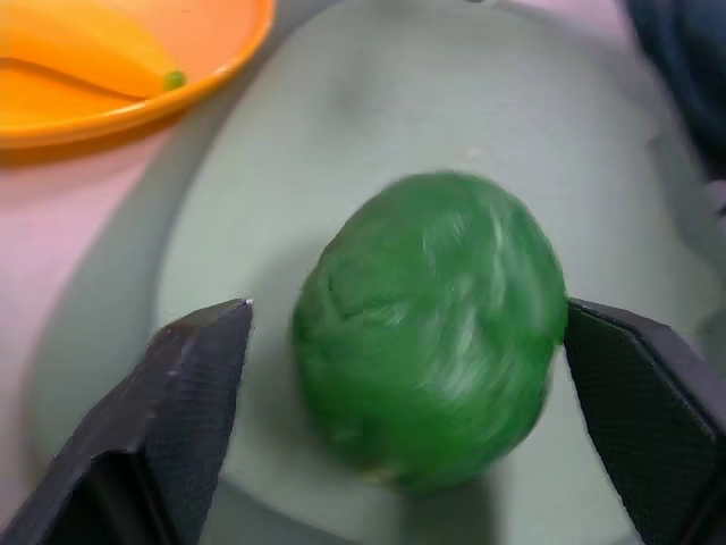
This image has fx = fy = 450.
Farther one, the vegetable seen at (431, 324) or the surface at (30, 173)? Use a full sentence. Checking the vegetable seen at (431, 324) against the surface at (30, 173), the farther from the camera turns out to be the surface at (30, 173).
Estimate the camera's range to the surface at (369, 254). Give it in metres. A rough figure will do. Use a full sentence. From the viewpoint of this photo, the surface at (369, 254) is 0.08 metres away.
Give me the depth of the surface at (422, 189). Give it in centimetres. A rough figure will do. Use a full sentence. The distance between the lens and the surface at (422, 189) is 9 centimetres.
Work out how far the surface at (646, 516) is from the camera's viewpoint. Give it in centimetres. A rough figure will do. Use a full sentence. Measured from the camera, the surface at (646, 516) is 7 centimetres away.
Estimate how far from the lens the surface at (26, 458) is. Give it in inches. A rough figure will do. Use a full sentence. The distance between the lens and the surface at (26, 458) is 4 inches.
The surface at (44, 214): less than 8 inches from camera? Yep.
